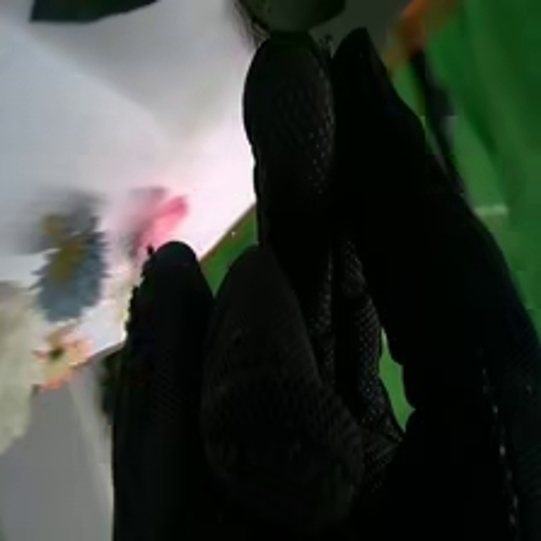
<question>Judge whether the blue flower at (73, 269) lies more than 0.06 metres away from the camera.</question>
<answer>yes</answer>
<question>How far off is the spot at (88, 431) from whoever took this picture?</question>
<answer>About 248.5 centimetres.</answer>
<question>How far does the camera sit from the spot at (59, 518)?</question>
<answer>Somewhere near 248.1 centimetres.</answer>
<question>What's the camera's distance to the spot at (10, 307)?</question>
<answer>Maybe 14.0 centimetres.</answer>
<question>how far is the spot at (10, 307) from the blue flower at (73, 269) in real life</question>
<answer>approx 4.2 centimetres</answer>
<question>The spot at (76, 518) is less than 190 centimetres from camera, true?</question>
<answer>no</answer>
